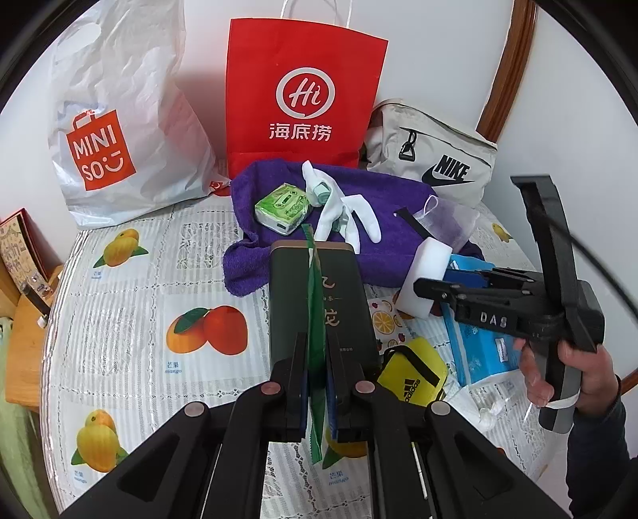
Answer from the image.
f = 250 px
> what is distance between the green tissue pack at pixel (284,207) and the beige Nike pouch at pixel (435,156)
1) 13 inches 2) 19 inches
1
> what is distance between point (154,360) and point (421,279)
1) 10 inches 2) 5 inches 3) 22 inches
1
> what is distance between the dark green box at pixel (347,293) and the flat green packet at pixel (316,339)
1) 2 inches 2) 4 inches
2
